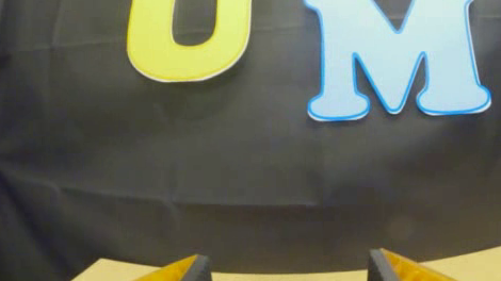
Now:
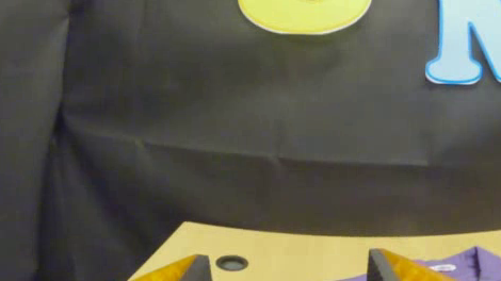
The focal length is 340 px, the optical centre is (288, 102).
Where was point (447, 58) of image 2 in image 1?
[330, 93]
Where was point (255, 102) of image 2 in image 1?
[146, 148]
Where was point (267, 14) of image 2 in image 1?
[152, 63]
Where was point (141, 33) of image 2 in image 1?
[50, 84]
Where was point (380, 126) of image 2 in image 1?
[263, 167]
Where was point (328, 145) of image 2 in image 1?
[216, 187]
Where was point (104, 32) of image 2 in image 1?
[22, 83]
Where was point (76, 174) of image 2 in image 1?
[11, 216]
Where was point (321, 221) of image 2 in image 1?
[221, 261]
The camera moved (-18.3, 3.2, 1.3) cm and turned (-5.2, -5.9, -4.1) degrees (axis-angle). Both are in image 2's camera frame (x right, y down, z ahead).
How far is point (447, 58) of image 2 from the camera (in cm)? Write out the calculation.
Same point in image 1: (330, 93)
Lens distortion: too large to triangulate
Estimated depth ~ 67.4 cm
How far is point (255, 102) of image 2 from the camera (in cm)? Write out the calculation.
Same point in image 1: (146, 148)
Lens distortion: too large to triangulate
Estimated depth ~ 75.9 cm
